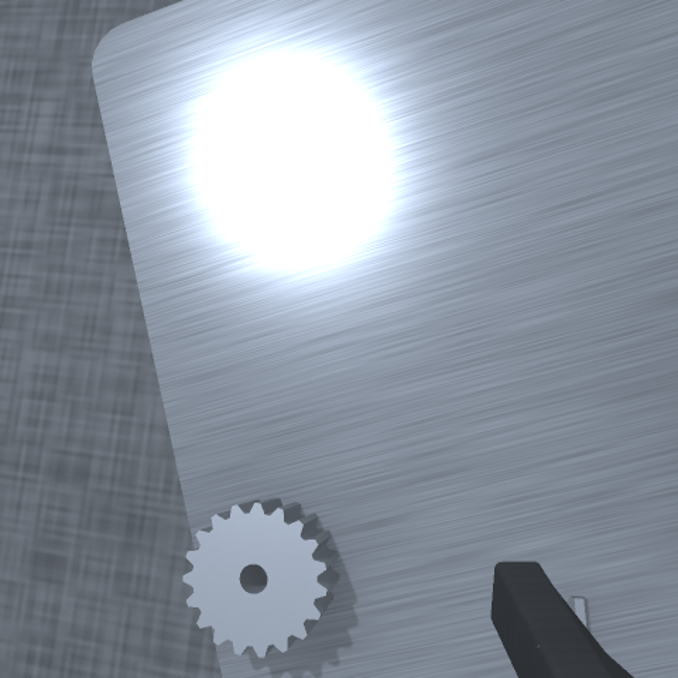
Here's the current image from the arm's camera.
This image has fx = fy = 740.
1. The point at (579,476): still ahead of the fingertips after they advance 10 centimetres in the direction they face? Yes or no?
no
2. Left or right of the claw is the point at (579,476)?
right
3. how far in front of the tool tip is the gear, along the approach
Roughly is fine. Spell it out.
four centimetres
